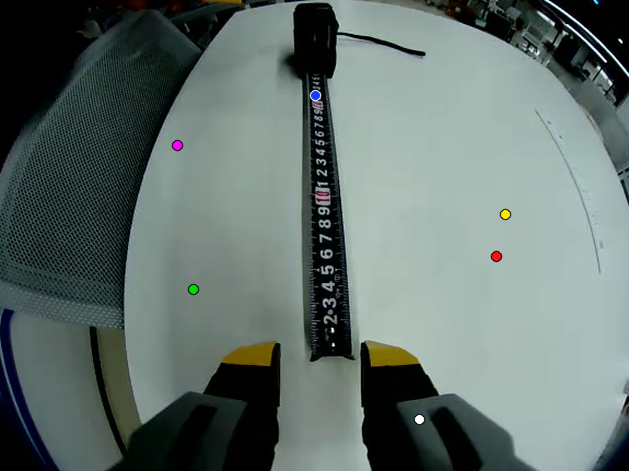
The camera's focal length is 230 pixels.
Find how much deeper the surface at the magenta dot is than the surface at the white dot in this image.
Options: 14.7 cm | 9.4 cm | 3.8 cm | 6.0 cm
14.7 cm
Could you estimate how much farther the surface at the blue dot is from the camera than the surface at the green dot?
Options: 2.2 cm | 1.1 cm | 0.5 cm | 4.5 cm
4.5 cm
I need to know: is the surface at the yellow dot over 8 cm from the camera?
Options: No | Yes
Yes
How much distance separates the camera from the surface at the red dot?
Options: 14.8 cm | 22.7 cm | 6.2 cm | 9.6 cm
14.8 cm
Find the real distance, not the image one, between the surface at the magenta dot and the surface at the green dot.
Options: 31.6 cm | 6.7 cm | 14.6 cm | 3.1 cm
14.6 cm
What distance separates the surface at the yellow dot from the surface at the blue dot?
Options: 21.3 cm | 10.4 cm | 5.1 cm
21.3 cm
